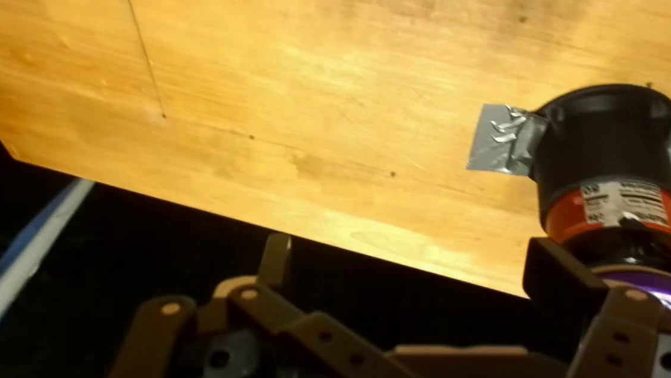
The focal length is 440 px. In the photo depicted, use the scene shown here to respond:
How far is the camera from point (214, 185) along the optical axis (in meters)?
0.482

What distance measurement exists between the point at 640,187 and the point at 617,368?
21.2 cm

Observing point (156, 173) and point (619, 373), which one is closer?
point (619, 373)

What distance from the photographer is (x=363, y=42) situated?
0.306 meters

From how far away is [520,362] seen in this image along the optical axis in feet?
0.308

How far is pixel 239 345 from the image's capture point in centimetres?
11.1

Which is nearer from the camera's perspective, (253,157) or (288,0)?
(288,0)

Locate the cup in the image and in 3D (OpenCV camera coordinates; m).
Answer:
[613, 208], at (0.156, 0.011, 0.249)

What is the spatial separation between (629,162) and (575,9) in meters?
0.095

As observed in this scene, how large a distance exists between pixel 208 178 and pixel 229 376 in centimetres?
38.5

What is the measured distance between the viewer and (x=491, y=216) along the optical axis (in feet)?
1.351

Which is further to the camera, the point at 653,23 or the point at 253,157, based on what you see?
the point at 253,157

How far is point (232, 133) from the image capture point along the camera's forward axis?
1.351 feet

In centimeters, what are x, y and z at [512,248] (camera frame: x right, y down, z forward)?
(17.5, 5.9, 43.8)

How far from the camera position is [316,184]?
43.8cm

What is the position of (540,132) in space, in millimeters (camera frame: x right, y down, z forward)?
(148, -41, 320)

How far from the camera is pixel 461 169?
0.376 metres

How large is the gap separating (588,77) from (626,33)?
0.033 metres
